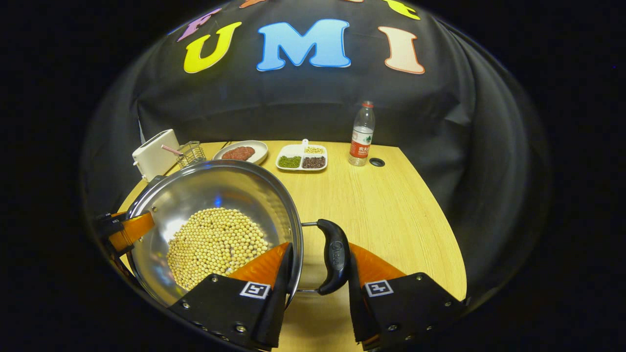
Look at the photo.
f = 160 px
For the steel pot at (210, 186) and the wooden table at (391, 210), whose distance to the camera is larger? The wooden table.
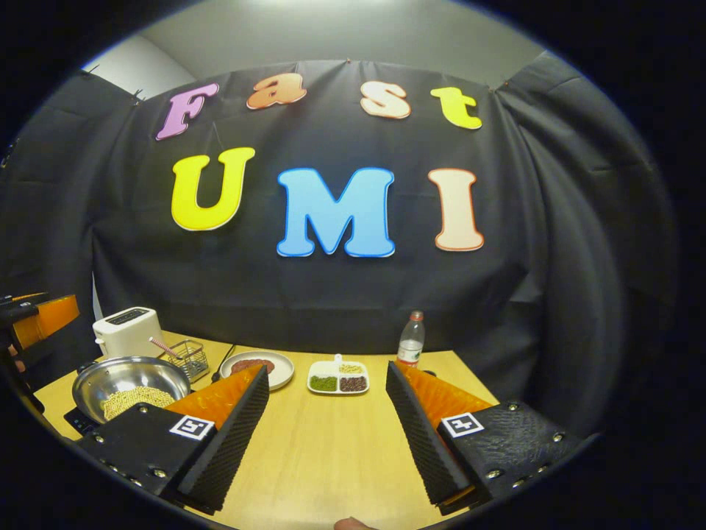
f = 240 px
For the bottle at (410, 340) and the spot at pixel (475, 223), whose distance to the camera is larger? The spot at pixel (475, 223).
